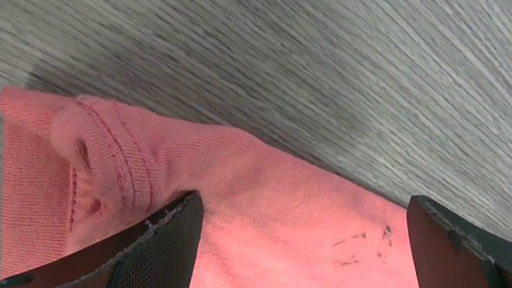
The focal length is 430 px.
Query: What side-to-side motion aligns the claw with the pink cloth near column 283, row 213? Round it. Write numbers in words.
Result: Left by one centimetre
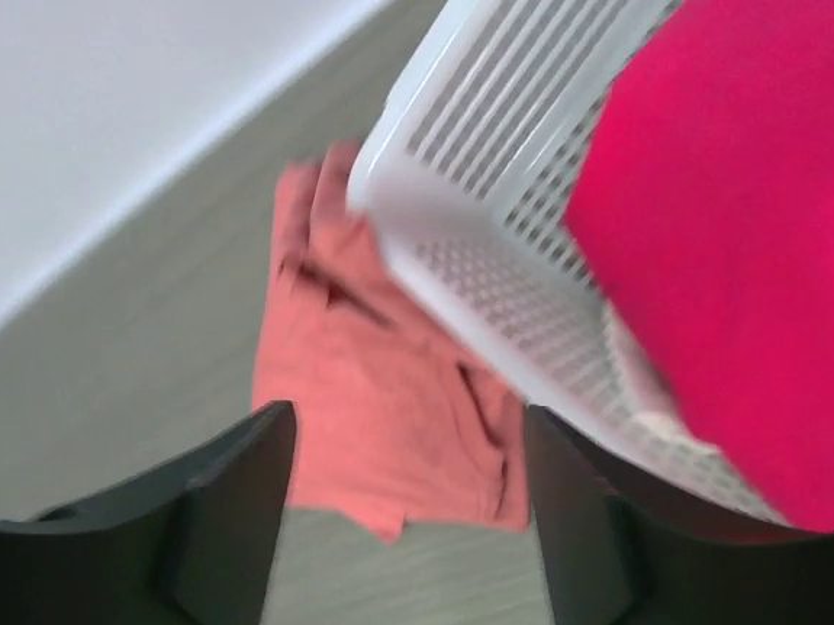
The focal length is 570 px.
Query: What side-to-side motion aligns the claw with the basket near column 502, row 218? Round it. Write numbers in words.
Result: Right by five centimetres
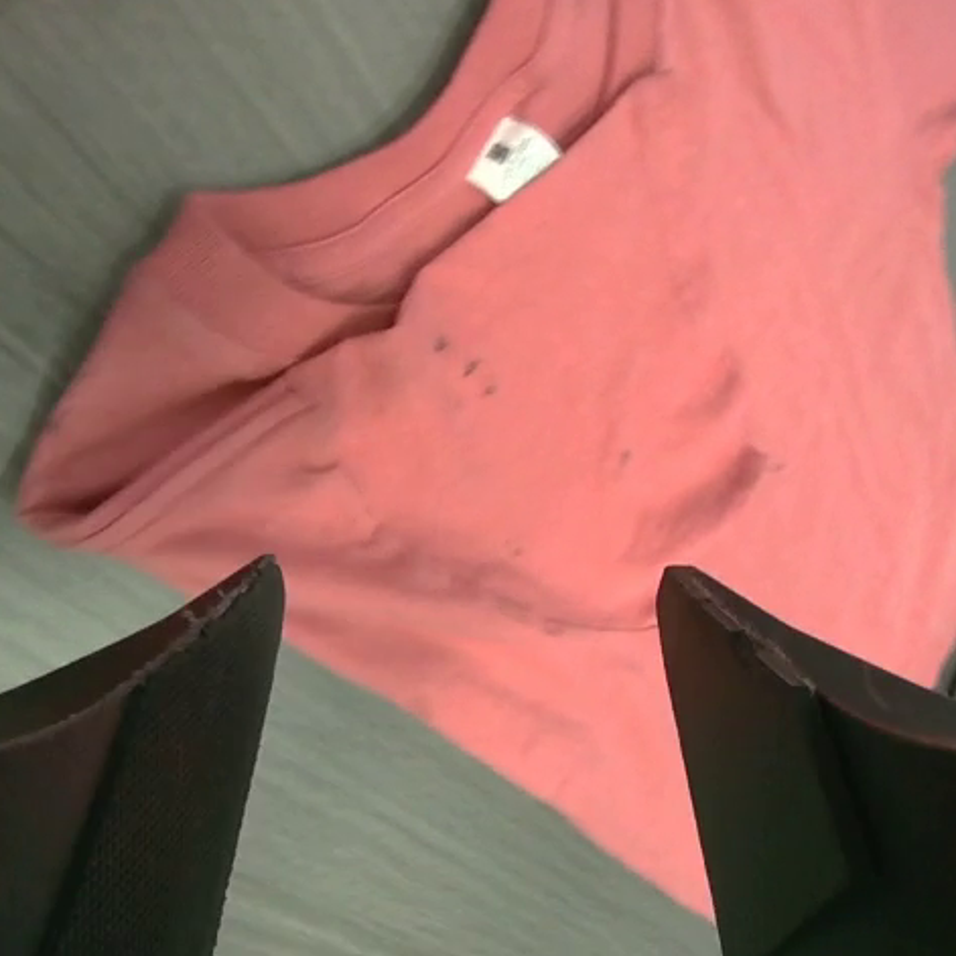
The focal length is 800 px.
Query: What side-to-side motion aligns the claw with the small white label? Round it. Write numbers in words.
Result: Right by one centimetre
